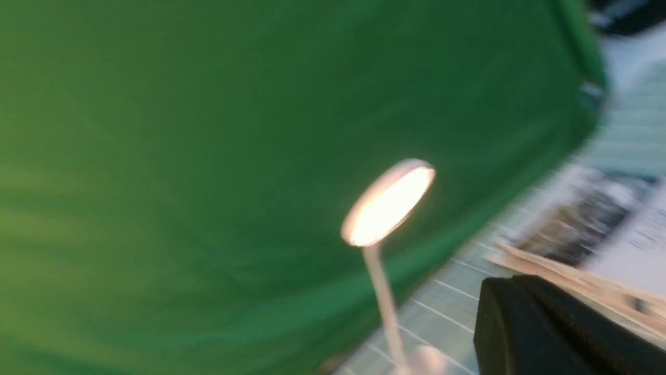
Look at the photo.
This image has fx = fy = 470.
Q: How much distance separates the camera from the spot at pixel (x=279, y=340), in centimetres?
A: 62.8 cm
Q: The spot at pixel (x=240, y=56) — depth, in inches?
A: 18.4 in
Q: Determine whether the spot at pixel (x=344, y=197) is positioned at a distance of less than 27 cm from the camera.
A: No
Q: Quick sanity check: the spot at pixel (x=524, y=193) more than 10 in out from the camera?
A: Yes
